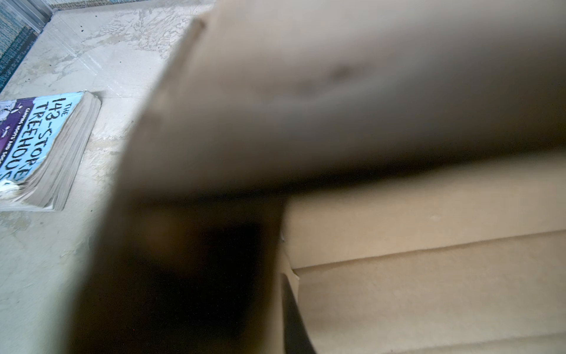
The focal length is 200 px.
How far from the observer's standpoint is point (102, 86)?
0.858 ft

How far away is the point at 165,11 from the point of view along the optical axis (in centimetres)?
30.5

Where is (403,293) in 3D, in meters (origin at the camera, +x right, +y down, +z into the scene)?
(0.095, 0.083, 0.142)

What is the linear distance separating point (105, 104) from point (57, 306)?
205 millimetres

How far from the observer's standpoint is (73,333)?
160 mm

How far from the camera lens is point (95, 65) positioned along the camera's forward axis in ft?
0.920

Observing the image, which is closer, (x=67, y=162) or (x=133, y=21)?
(x=67, y=162)

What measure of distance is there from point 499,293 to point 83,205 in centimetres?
35.3

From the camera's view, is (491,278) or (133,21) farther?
(133,21)

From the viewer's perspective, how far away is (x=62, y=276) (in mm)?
177

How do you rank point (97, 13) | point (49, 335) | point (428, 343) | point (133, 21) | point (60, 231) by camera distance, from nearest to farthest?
point (428, 343), point (49, 335), point (60, 231), point (133, 21), point (97, 13)

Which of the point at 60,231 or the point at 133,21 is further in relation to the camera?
the point at 133,21

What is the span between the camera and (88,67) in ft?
0.922

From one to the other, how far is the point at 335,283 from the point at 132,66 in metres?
0.339

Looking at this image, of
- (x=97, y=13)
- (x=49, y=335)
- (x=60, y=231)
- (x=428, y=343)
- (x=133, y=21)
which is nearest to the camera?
(x=428, y=343)

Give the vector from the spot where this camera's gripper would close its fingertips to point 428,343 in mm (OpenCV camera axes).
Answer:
(104, 55, 35)

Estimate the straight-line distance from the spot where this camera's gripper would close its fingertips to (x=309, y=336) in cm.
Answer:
8.1

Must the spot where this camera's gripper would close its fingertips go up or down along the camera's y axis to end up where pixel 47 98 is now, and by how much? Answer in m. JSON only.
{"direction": "up", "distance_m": 0.132}

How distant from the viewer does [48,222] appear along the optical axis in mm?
199

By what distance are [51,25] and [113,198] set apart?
0.367 meters

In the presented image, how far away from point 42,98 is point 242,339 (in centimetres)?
33.4

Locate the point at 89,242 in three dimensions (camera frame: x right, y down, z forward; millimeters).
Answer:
(-170, 63, 185)

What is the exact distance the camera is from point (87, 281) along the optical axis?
0.564 feet

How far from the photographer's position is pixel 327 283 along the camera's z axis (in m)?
0.151

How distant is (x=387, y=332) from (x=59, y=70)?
480 millimetres

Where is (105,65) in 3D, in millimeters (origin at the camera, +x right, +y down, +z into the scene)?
(-232, -138, 277)

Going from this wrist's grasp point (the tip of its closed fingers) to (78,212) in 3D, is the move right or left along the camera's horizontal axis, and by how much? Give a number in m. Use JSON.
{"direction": "left", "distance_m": 0.192}
